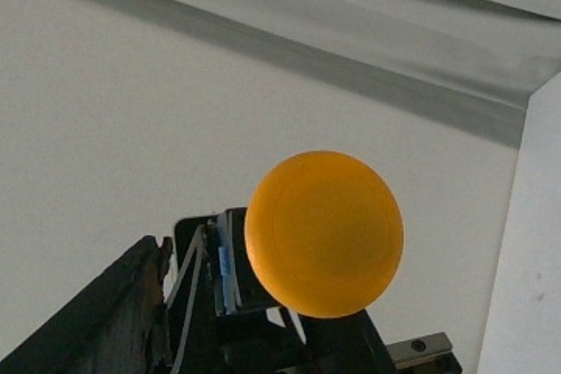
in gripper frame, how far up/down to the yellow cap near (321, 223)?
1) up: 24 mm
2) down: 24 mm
2) down: 24 mm
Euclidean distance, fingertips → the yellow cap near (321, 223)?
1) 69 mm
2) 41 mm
2) 41 mm
